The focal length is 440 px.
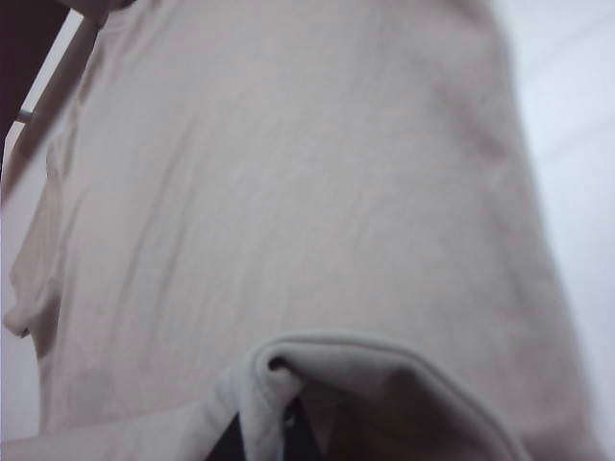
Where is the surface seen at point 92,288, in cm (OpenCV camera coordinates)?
(-20.9, 5.7, 41.7)

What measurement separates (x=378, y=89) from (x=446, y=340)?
0.113 m

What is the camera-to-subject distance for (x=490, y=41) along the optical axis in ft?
0.543

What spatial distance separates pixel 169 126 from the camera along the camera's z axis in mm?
352

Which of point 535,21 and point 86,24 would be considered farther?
point 86,24

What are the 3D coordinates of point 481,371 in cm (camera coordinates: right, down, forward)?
(5.7, 4.8, 14.8)

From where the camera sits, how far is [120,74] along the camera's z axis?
1.512 ft

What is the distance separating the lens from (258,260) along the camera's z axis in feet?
0.795

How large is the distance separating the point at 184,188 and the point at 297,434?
26.1 cm

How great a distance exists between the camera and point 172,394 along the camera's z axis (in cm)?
28.1

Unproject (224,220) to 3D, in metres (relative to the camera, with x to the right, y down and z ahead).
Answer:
(-0.055, -0.005, 0.273)

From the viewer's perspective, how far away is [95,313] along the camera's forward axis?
1.318 ft

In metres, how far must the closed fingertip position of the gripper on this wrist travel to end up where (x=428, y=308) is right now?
0.087

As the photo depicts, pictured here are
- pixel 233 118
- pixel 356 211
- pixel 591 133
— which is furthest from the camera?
pixel 233 118

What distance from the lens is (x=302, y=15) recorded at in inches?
9.73

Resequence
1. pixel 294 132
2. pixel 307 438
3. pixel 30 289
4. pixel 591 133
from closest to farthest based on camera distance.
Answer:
pixel 307 438 < pixel 591 133 < pixel 294 132 < pixel 30 289

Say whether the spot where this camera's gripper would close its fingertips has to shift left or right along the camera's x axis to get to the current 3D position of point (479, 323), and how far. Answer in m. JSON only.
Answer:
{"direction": "right", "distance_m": 0.067}

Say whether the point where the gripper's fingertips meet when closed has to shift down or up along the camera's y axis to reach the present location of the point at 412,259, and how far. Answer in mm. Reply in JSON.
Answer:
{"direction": "up", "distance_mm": 25}

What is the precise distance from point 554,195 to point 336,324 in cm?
10.1

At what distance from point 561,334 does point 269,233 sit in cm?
14.8

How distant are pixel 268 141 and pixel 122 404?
23.1 cm

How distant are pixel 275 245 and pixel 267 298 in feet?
0.093

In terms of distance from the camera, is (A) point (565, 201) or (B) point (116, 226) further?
(B) point (116, 226)

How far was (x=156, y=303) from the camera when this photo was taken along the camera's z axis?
1.051ft

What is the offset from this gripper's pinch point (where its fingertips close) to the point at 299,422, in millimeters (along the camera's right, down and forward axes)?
(6, 0, -12)

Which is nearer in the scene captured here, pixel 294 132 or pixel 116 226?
pixel 294 132

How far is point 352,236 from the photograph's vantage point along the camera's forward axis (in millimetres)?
197
